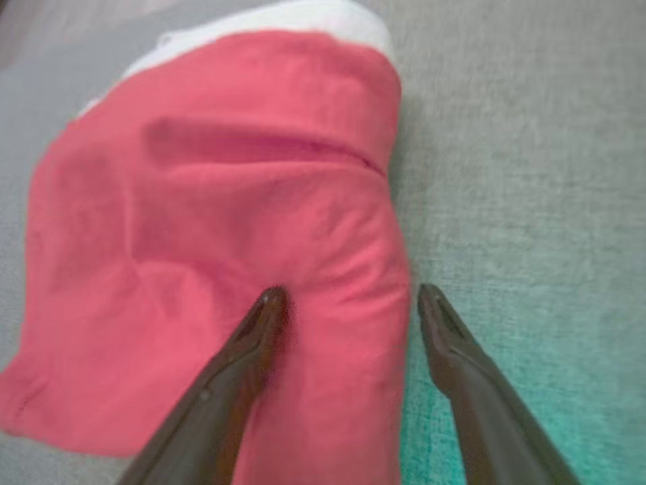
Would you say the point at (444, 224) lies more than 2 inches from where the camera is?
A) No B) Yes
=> B
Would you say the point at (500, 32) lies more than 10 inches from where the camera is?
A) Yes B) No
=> B
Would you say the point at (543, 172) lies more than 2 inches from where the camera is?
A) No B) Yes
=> B
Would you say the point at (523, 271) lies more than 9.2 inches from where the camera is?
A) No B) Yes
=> A
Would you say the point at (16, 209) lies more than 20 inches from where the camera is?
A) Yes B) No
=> B
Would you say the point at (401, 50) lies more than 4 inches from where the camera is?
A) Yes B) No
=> A
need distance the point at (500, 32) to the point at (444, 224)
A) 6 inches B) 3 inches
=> B
